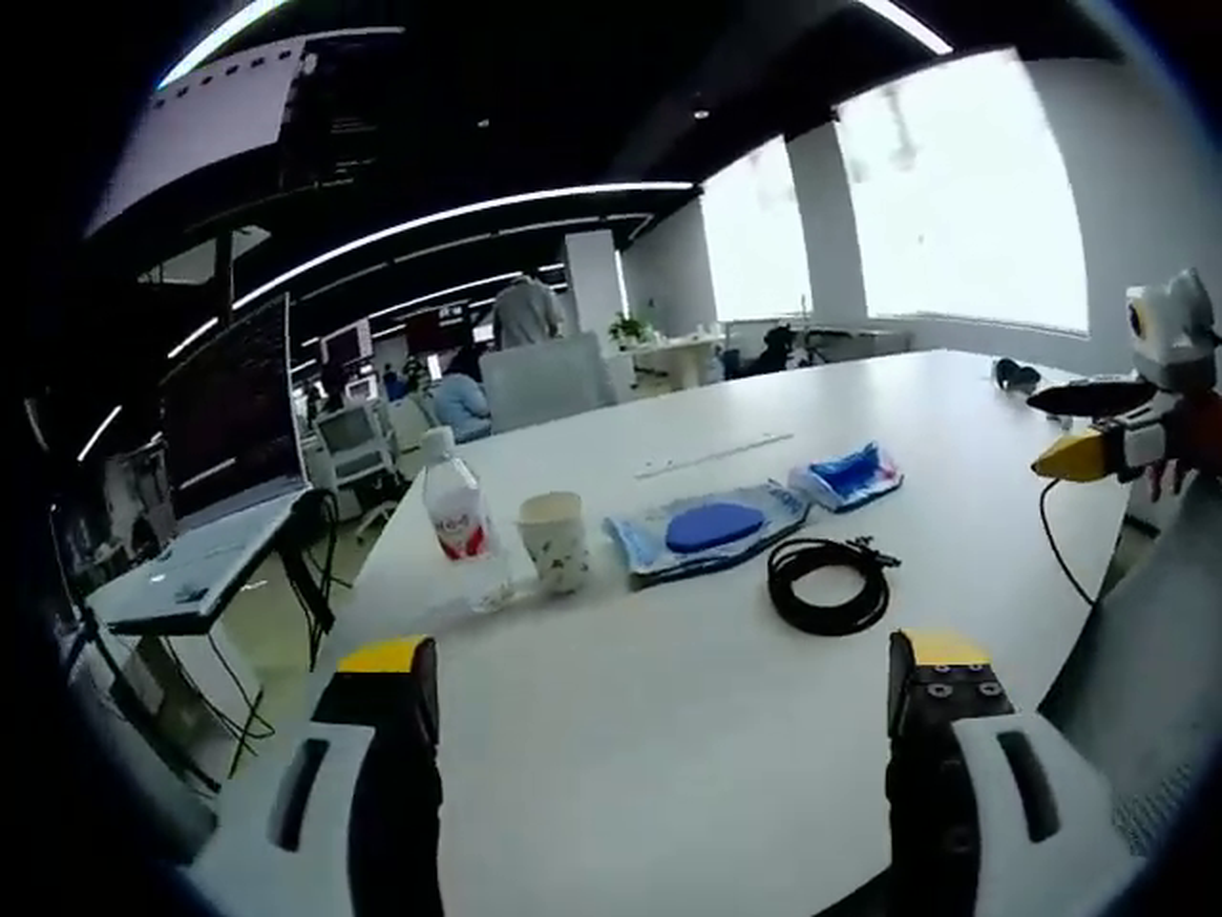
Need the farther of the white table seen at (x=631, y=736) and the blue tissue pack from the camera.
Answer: the blue tissue pack
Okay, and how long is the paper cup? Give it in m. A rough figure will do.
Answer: about 0.10 meters
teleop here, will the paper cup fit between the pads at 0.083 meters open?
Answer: yes
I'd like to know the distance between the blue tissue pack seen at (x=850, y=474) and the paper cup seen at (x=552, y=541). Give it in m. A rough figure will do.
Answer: about 0.36 meters
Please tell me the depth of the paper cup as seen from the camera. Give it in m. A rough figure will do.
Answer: about 0.35 meters
